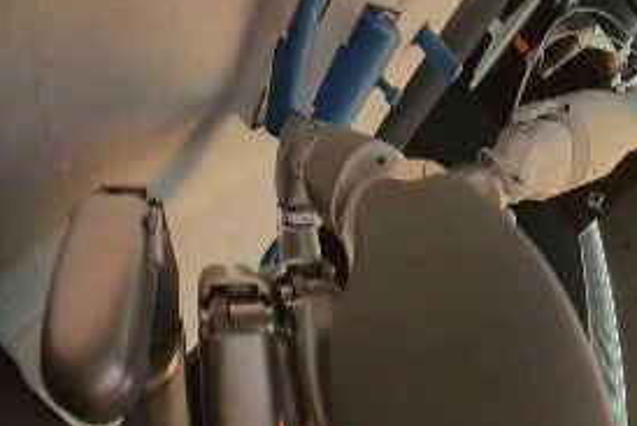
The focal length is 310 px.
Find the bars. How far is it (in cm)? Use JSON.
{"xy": [335, 61], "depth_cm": 13.3}
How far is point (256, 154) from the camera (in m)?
0.172
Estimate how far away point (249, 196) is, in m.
0.201
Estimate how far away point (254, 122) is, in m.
0.126
